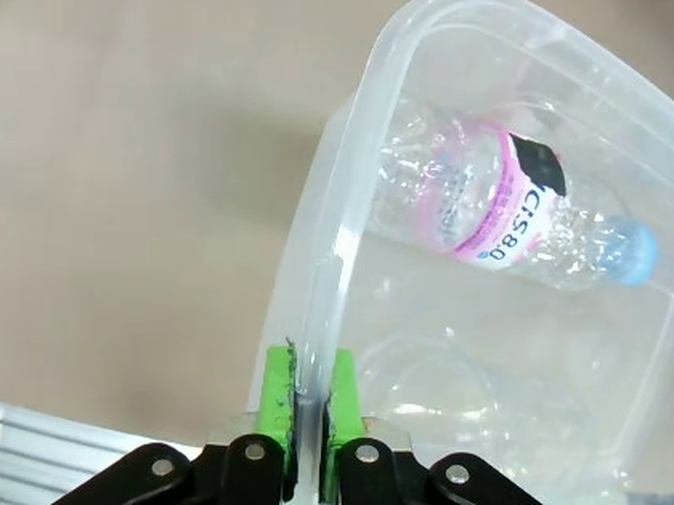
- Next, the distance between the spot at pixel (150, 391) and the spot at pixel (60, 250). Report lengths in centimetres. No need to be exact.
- 12 centimetres
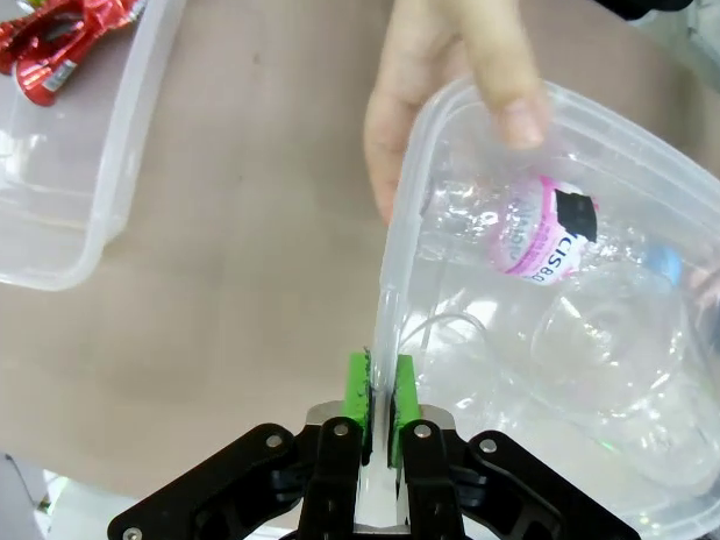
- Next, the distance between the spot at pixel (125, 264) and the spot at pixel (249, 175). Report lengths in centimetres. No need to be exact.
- 12 centimetres
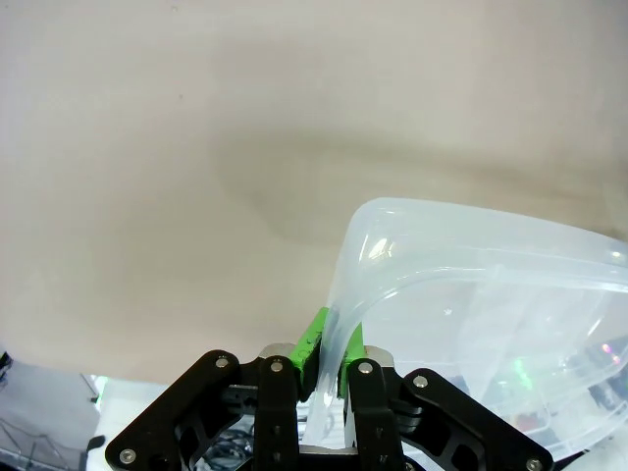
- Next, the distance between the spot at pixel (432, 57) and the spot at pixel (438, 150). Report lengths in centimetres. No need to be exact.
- 8 centimetres
